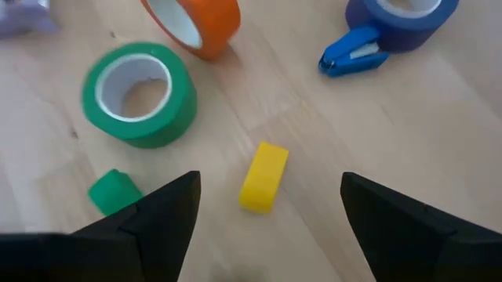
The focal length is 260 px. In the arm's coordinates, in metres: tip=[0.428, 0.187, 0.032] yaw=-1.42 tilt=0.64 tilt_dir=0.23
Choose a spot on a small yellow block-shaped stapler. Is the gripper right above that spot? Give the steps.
Small yellow block-shaped stapler: pixel (263, 177)
Going straight down, the gripper lands at: (273, 189)
Error right in the picture ≈ -0.005 m
Error up in the picture ≈ 0.006 m
Picture right, in the arm's axes = (cos(yaw), sin(yaw)) = (cos(-1.42), sin(-1.42)) = (0.150, -0.989)
Picture up, in the arm's axes = (-sin(yaw), cos(yaw)) = (0.989, 0.150)
Move = error right × picture right + error up × picture up = -0.005 × (0.150, -0.989) + 0.006 × (0.989, 0.150) = (0.005, 0.006) m
New position = tip + move = (0.428, 0.187) + (0.005, 0.006) = (0.433, 0.193) m
Length of the move = √(0.005² + 0.006²) = 0.008 m
Lined up (within 0.02 m)? 0.008 < 0.02, so yes
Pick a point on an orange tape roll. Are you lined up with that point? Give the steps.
Orange tape roll: pixel (196, 22)
Going straight down, the gripper lands at: (273, 189)
Error right in the picture ≈ -0.040 m
Error up in the picture ≈ 0.086 m
Picture right, in the arm's axes = (cos(yaw), sin(yaw)) = (cos(-1.42), sin(-1.42)) = (0.150, -0.989)
Picture up, in the arm's axes = (-sin(yaw), cos(yaw)) = (0.989, 0.150)
Move = error right × picture right + error up × picture up = -0.040 × (0.150, -0.989) + 0.086 × (0.989, 0.150) = (0.079, 0.052) m
New position = tip + move = (0.428, 0.187) + (0.079, 0.052) = (0.507, 0.239) m
Length of the move = √(0.079² + 0.052²) = 0.095 m
Lined up (within 0.02 m)? 0.095 ≥ 0.02, so no
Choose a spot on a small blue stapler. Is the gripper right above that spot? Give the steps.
Small blue stapler: pixel (348, 53)
Going straight down, the gripper lands at: (273, 189)
Error right in the picture ≈ 0.049 m
Error up in the picture ≈ 0.084 m
Picture right, in the arm's axes = (cos(yaw), sin(yaw)) = (cos(-1.42), sin(-1.42)) = (0.150, -0.989)
Picture up, in the arm's axes = (-sin(yaw), cos(yaw)) = (0.989, 0.150)
Move = error right × picture right + error up × picture up = 0.049 × (0.150, -0.989) + 0.084 × (0.989, 0.150) = (0.090, -0.036) m
New position = tip + move = (0.428, 0.187) + (0.090, -0.036) = (0.518, 0.151) m
Length of the move = √(0.090² + (-0.036)²) = 0.097 m
Lined up (within 0.02 m)? 0.097 ≥ 0.02, so no
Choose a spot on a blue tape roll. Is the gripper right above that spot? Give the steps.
Blue tape roll: pixel (404, 19)
Going straight down, the gripper lands at: (273, 189)
Error right in the picture ≈ 0.082 m
Error up in the picture ≈ 0.101 m
Picture right, in the arm's axes = (cos(yaw), sin(yaw)) = (cos(-1.42), sin(-1.42)) = (0.150, -0.989)
Picture up, in the arm's axes = (-sin(yaw), cos(yaw)) = (0.989, 0.150)
Move = error right × picture right + error up × picture up = 0.082 × (0.150, -0.989) + 0.101 × (0.989, 0.150) = (0.112, -0.066) m
New position = tip + move = (0.428, 0.187) + (0.112, -0.066) = (0.540, 0.121) m
Length of the move = √(0.112² + (-0.066)²) = 0.130 m
Lined up (within 0.02 m)? 0.130 ≥ 0.02, so no
